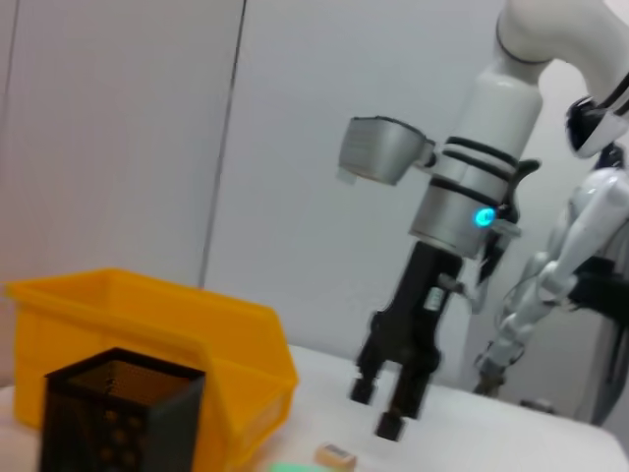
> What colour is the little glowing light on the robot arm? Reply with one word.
Blue
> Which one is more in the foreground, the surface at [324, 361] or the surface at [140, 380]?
The surface at [140, 380] is closer to the camera.
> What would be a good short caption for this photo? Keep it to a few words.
Robot arm over a white table
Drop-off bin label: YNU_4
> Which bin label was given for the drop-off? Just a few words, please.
YNU_4
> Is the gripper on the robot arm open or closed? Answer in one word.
Open
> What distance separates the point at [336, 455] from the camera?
Its depth is about 20.7 inches.
